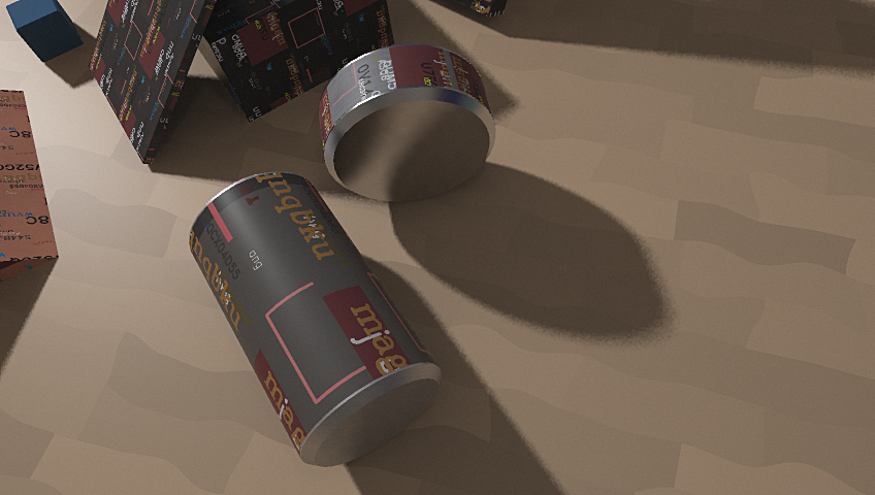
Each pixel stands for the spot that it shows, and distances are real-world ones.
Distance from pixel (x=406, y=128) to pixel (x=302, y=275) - 0.085 metres
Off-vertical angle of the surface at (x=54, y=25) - 0°
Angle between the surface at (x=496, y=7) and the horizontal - 89°
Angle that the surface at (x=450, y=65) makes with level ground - 37°
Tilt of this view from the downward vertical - 29°
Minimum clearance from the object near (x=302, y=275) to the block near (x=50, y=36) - 0.221 metres
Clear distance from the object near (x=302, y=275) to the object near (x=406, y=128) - 0.010 metres
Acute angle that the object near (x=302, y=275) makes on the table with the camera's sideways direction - 57°
